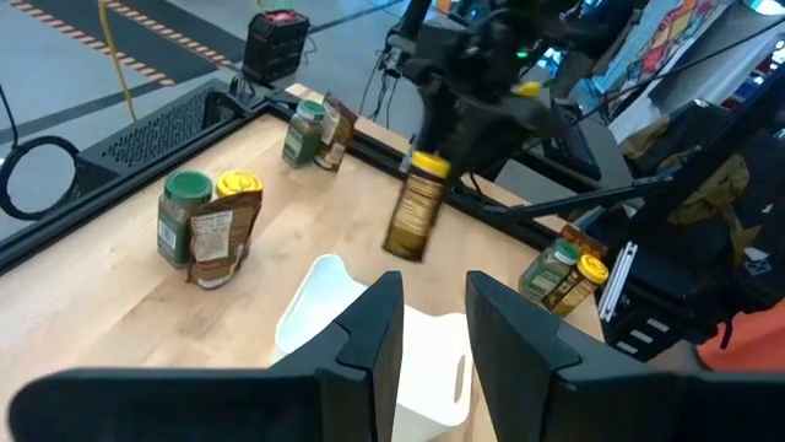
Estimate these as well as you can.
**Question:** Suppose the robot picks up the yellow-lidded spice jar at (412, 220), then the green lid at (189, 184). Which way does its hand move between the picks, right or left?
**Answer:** left

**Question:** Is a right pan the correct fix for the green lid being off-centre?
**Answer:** no

